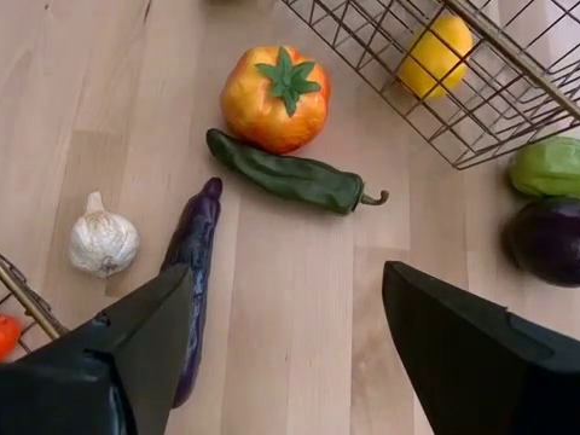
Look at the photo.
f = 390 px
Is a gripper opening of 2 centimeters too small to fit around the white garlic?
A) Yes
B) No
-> A
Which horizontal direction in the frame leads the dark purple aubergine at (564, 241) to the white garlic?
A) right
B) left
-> B
